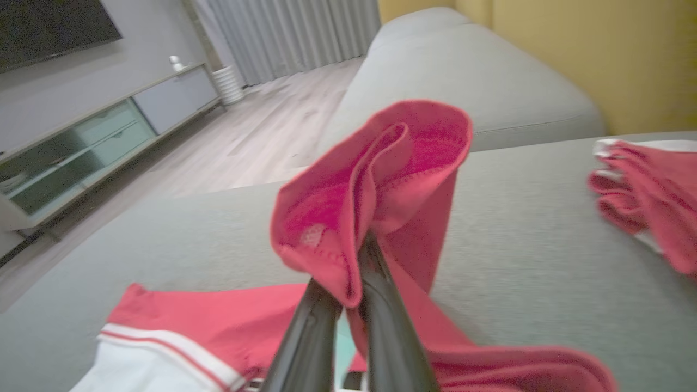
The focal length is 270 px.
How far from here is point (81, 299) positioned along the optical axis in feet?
1.084

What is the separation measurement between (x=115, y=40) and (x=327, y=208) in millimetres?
3033

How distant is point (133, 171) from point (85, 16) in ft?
3.816

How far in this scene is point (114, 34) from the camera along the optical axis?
6.634 ft

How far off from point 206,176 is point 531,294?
68.87 inches

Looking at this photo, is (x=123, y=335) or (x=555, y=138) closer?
(x=123, y=335)

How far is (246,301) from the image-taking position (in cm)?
23.2

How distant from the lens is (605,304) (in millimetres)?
166

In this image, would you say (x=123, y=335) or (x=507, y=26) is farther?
(x=507, y=26)

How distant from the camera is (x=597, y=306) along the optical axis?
167mm

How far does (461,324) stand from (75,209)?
8.504 ft

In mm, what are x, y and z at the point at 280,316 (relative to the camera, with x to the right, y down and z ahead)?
(-54, 77, 207)

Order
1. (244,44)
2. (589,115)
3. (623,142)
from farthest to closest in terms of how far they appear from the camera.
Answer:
(244,44) → (589,115) → (623,142)

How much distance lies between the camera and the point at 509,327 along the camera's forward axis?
172mm

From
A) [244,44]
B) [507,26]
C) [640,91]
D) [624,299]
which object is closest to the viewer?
[624,299]

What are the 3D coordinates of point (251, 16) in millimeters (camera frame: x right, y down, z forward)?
(-1183, -2445, 3187)

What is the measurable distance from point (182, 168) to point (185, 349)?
6.451 ft

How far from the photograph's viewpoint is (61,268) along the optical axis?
0.431 m

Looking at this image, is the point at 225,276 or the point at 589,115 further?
the point at 589,115

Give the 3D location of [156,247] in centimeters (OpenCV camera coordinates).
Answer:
(-27.0, 4.3, 37.0)

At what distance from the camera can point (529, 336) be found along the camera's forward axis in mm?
165

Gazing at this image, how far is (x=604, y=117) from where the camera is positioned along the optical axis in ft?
1.485

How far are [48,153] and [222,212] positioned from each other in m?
1.932
